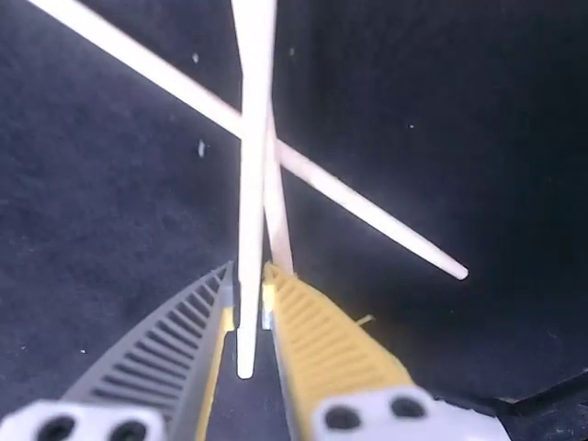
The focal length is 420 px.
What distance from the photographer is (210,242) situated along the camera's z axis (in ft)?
0.453

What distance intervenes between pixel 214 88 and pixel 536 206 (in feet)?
0.348

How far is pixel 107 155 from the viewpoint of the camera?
0.124 meters

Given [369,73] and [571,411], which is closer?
[369,73]

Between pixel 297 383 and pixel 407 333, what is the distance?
85mm

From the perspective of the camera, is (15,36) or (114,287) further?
(114,287)

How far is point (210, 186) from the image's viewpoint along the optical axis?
129 millimetres

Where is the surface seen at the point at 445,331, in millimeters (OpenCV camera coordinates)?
(60, 44, 157)

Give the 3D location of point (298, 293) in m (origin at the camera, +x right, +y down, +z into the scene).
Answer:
(0.004, 0.021, 0.112)

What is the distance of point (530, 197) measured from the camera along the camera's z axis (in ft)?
0.433

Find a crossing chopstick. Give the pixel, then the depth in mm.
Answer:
[367,216], 133 mm

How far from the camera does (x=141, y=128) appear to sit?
0.121 metres

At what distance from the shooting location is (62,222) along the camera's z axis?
0.435ft

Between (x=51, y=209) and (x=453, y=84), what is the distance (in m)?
0.125

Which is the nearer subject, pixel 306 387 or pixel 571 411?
pixel 306 387

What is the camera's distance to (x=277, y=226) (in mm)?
131

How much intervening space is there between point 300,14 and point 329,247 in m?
0.071

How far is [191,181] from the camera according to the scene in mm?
128
